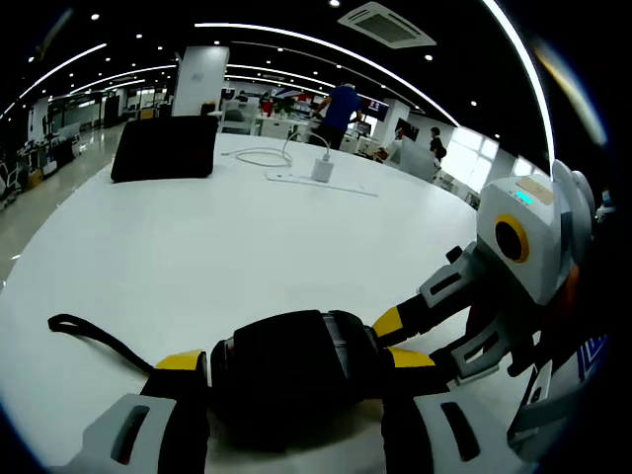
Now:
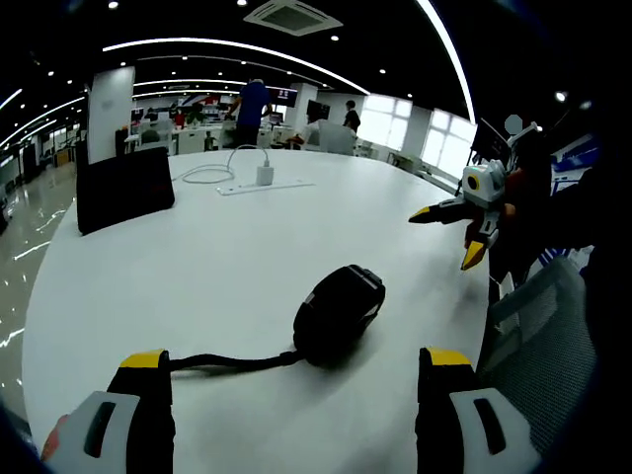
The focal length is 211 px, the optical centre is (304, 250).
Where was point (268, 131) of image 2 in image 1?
[353, 139]
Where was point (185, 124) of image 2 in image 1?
[272, 113]
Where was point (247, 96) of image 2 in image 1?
[336, 98]
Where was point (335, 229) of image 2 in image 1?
[378, 249]
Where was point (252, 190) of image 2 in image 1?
[302, 182]
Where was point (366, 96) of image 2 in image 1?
[456, 127]
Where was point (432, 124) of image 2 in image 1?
[513, 173]
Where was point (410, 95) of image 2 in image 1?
[497, 135]
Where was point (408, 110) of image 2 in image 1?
[493, 151]
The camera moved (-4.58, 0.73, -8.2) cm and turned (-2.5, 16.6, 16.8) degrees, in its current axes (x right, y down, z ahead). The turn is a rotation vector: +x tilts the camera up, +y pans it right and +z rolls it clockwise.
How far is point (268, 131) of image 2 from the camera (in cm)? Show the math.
In image 1: (353, 139)
Lens distortion: too large to triangulate
Depth by eye ≈ 342.3 cm
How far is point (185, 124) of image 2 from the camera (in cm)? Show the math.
In image 1: (272, 113)
Lens distortion: too large to triangulate
Depth by eye ≈ 284.2 cm
